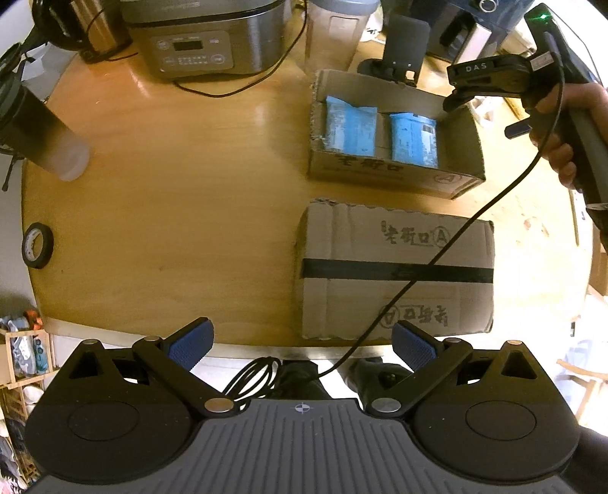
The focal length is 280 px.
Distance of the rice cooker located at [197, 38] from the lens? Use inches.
Approx. 9.7 in
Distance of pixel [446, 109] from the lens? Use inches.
Approx. 9.8 in
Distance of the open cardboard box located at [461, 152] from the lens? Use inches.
Approx. 13.4 in
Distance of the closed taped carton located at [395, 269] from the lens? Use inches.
Approx. 10.2 in
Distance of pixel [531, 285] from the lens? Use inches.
Approx. 14.6 in
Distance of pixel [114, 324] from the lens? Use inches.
Approx. 12.2 in
